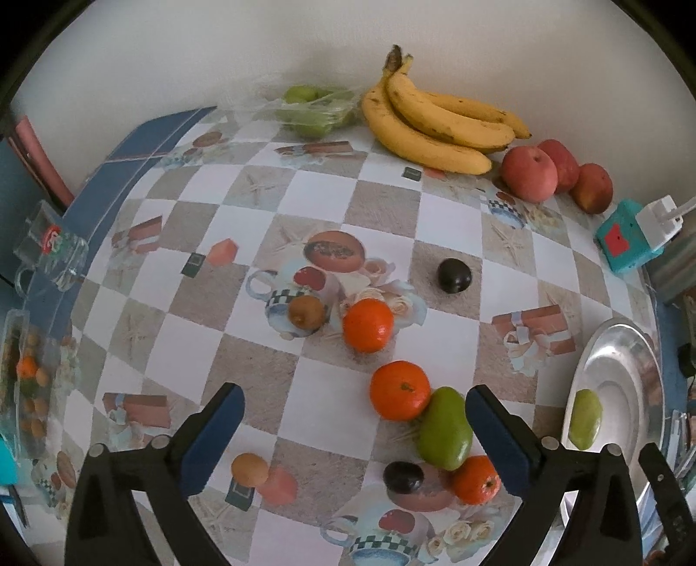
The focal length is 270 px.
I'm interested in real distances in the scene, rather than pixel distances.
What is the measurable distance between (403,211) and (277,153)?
17.2 centimetres

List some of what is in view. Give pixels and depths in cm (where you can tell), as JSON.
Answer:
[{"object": "glass mug", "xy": [48, 253]}, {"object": "dark plum", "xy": [403, 477], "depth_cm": 14.3}, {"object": "green mango", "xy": [446, 429], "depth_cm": 14.5}]

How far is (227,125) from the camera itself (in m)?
0.32

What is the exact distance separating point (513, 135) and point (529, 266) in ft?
0.54

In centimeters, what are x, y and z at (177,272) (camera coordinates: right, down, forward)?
(-16.8, -3.3, 21.6)

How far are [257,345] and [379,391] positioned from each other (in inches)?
3.87

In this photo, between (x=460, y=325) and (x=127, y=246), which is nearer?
(x=460, y=325)

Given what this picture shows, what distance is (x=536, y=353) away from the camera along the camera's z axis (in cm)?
19.4

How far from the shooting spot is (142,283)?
8.32 inches

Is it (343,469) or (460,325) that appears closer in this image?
(343,469)

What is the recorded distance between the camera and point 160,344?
0.19m

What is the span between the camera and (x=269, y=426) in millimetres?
171

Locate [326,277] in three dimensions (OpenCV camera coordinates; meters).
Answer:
(-0.021, -0.024, 0.217)

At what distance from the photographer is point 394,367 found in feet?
0.53

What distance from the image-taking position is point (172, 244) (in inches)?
8.94

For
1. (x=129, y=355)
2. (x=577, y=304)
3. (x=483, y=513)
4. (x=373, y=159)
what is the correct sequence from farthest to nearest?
(x=373, y=159) > (x=577, y=304) > (x=129, y=355) > (x=483, y=513)

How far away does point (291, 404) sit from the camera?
0.18 m

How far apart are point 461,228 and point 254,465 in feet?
0.86
